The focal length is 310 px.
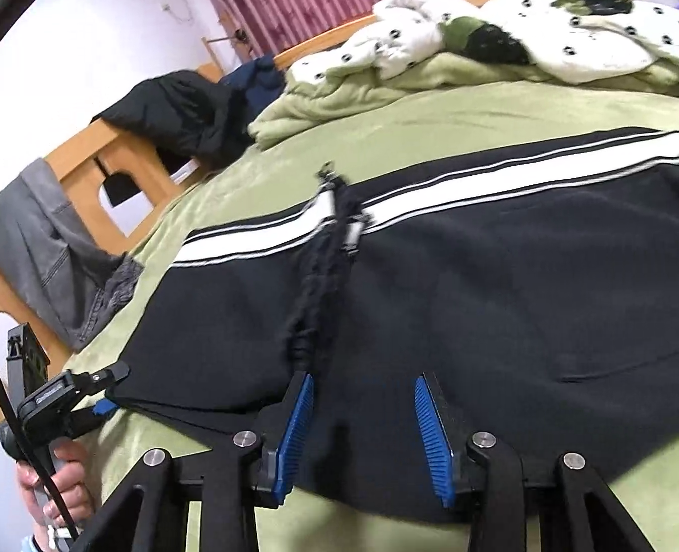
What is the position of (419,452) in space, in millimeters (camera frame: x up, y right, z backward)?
(-80, 35, -122)

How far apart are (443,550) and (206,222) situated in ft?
1.961

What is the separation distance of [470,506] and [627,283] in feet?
0.490

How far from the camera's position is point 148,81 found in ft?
2.291

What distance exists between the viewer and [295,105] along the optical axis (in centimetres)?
73.4

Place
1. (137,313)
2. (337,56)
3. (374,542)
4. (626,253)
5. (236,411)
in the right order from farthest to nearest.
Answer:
1. (337,56)
2. (137,313)
3. (236,411)
4. (626,253)
5. (374,542)

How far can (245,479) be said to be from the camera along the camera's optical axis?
0.204ft

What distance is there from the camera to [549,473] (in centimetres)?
5.6

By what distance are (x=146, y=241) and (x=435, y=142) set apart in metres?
0.716

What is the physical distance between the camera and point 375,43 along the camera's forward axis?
1.820 ft

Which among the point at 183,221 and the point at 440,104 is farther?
the point at 183,221

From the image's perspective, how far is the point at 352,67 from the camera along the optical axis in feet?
1.984

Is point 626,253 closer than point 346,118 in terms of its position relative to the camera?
Yes

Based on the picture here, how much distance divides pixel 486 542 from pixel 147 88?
1.100m

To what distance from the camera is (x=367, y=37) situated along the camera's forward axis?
56.1 centimetres

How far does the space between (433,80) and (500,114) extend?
29.4 centimetres

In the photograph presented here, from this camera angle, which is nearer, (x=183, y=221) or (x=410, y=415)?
(x=410, y=415)

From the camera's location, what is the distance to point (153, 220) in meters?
0.759

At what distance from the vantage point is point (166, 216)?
74.3 centimetres

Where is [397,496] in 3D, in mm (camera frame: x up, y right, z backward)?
(-97, 24, -110)

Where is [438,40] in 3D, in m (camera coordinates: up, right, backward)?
(0.538, 0.206, -0.522)

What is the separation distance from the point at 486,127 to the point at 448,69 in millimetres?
320

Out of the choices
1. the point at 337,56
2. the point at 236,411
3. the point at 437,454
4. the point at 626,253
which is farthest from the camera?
the point at 337,56
